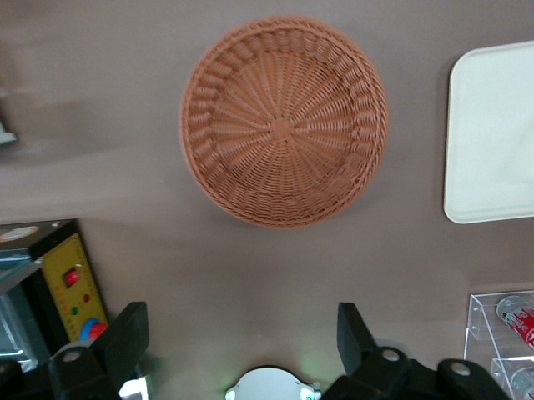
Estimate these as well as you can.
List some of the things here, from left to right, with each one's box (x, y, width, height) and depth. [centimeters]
1. black and yellow box: [0, 219, 107, 140]; 49.8 cm
2. round wicker basket: [181, 16, 207, 212]; 49.7 cm
3. white plastic tray: [444, 42, 90, 181]; 51.3 cm
4. clear plastic organizer: [464, 290, 70, 110]; 62.8 cm

